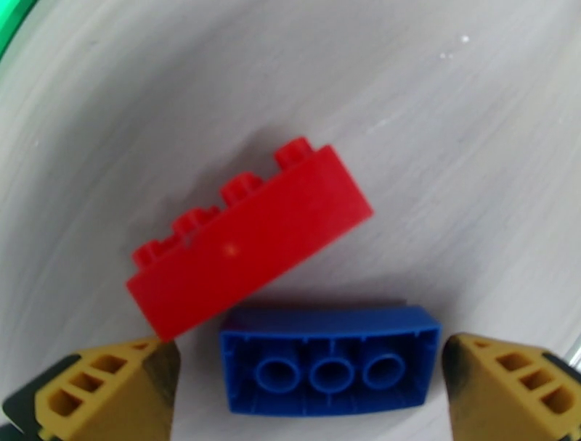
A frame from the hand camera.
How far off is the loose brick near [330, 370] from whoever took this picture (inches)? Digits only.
3.3
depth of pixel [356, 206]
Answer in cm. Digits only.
6.6
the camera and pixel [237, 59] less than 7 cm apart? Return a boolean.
false
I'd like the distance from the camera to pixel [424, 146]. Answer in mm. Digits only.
96
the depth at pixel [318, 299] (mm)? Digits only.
98
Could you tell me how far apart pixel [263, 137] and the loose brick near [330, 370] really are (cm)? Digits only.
7.7
